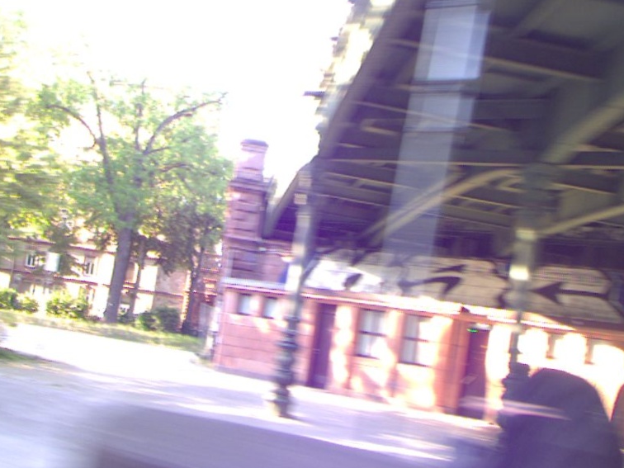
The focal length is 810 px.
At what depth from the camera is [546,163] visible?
13099mm

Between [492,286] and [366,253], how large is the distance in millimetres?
4225

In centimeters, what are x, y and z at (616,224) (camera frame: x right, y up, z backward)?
(774, 19, -2112)

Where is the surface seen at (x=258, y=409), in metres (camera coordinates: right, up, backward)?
(-1.05, -3.35, -15.85)

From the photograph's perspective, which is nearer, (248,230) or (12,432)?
(12,432)

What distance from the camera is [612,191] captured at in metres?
18.0

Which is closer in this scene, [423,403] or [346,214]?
[423,403]

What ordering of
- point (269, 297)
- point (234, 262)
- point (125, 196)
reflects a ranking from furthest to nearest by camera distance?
point (125, 196) > point (234, 262) > point (269, 297)

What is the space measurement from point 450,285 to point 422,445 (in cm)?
1130

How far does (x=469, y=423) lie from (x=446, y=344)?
2.11 metres

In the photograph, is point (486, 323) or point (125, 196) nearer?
point (486, 323)

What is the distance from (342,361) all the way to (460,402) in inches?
135

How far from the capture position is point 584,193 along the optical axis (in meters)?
19.5

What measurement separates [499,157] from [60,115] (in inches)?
1507

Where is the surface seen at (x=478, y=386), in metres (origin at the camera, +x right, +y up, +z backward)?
(4.29, -3.80, -20.90)

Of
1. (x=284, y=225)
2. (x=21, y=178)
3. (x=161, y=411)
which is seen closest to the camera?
(x=161, y=411)

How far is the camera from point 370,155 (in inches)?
594

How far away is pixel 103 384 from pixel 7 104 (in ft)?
24.1

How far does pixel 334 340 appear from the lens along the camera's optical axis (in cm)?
2290

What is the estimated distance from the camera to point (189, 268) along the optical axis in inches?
2511

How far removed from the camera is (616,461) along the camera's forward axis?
360 centimetres

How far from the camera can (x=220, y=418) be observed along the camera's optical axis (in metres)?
13.5

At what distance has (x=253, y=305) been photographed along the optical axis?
2444cm
